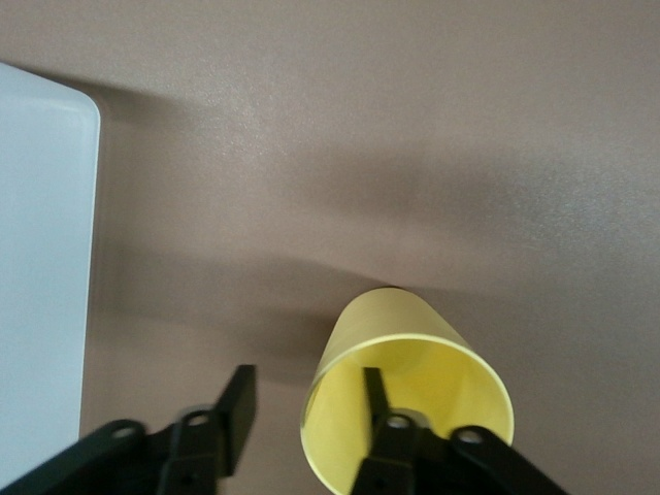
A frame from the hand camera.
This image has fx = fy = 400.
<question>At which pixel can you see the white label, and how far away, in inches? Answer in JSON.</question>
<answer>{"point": null, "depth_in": null}</answer>
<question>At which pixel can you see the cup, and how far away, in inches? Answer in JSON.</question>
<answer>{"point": [402, 392], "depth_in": 8.5}</answer>
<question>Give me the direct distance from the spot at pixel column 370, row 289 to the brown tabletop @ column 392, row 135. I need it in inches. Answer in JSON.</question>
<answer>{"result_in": 3.2}</answer>
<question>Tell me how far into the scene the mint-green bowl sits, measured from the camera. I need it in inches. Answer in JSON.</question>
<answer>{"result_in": null}</answer>
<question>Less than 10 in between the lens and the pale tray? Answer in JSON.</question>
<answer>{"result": true}</answer>
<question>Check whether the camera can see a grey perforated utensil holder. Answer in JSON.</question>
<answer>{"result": false}</answer>
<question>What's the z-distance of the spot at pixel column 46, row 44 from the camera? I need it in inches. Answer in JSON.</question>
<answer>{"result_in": 7.7}</answer>
